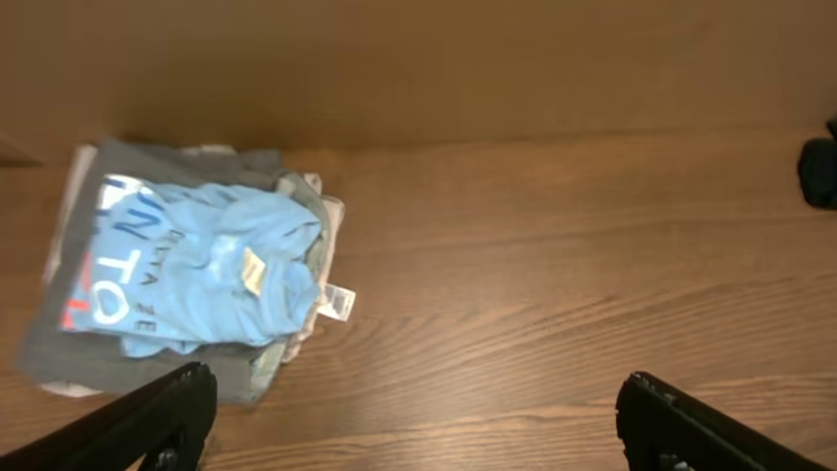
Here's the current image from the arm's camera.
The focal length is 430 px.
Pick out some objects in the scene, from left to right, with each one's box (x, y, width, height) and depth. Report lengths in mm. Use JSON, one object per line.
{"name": "gray folded cloth", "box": [17, 139, 268, 264], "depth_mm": 380}
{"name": "light blue shirt", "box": [71, 175, 249, 182], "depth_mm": 388}

